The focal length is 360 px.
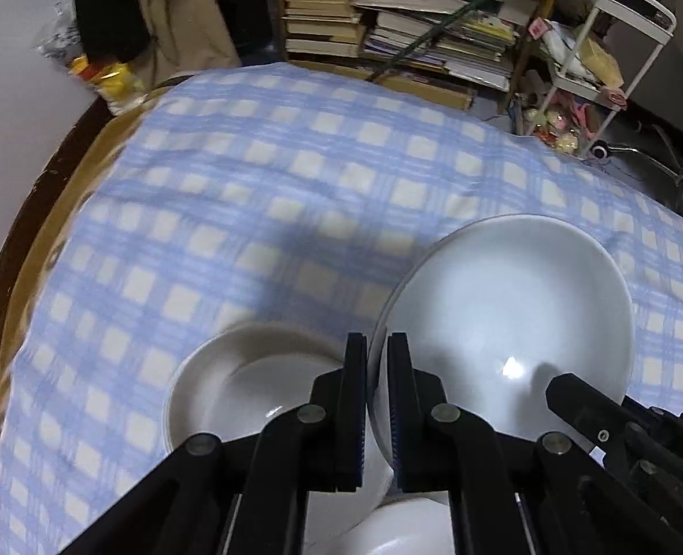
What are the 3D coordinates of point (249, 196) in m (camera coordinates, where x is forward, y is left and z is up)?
(0.310, 0.084, 0.072)

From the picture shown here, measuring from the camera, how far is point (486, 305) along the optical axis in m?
0.145

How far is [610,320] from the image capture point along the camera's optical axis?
0.117 m

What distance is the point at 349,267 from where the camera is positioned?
0.944 ft

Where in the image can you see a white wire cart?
(609, 50)

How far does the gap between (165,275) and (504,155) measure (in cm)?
34.7

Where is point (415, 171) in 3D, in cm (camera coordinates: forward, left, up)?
(32.1, -6.9, 10.0)

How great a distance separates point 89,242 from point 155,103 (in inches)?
8.33

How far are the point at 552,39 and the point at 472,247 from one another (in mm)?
789

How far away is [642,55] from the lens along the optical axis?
0.704 metres

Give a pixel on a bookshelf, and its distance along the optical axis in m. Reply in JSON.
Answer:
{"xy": [412, 9], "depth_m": 0.686}

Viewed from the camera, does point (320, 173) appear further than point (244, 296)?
Yes

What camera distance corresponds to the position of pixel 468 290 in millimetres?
142

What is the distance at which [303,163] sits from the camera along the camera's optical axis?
1.063ft

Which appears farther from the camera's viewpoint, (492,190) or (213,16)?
(213,16)

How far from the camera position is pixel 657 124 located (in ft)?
2.715

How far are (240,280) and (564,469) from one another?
0.842 feet

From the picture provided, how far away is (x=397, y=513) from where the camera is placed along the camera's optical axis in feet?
0.721

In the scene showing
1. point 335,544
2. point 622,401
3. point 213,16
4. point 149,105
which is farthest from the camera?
point 213,16

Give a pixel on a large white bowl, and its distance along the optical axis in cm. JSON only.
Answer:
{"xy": [510, 304], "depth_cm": 14.4}
